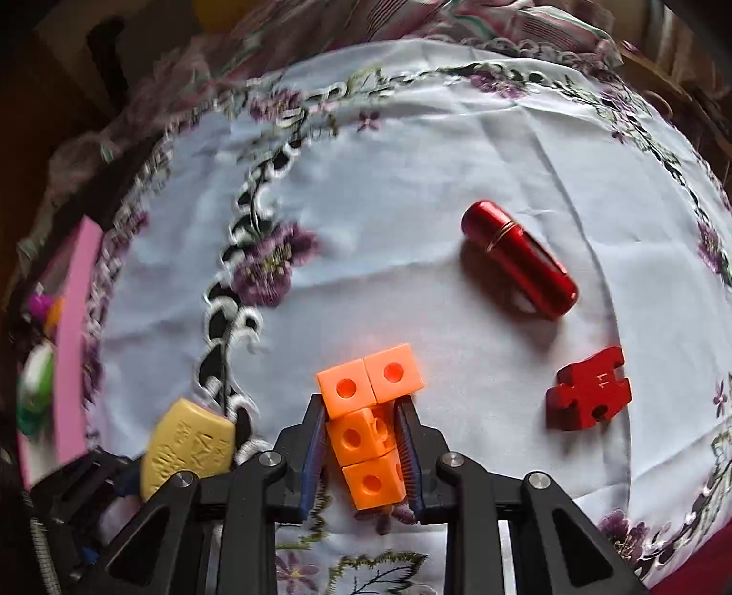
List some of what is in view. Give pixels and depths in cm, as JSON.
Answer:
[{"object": "orange cube block", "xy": [367, 421], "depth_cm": 10.7}]

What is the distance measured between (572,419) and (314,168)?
0.749 ft

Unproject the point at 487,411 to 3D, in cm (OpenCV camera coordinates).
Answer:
(5.8, 5.2, 12.2)

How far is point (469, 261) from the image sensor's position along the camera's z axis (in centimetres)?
15.5

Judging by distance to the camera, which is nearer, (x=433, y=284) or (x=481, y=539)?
(x=481, y=539)

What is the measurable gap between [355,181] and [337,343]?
11.4 centimetres

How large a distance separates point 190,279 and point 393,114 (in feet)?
0.693

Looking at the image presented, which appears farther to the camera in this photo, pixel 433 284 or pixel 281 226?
pixel 281 226

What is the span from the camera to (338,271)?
164mm

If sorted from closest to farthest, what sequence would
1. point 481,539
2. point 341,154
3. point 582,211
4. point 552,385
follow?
point 481,539, point 552,385, point 582,211, point 341,154

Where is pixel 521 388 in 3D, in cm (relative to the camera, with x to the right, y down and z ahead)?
(7.6, 4.3, 12.3)

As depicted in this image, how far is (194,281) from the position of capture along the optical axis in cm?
17.9

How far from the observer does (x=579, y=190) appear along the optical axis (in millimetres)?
164

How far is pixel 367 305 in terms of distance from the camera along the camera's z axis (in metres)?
0.153

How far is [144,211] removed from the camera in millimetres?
229

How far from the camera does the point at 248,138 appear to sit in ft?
0.790

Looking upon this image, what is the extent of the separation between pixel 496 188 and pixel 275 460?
19.5cm

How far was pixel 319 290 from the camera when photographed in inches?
6.34
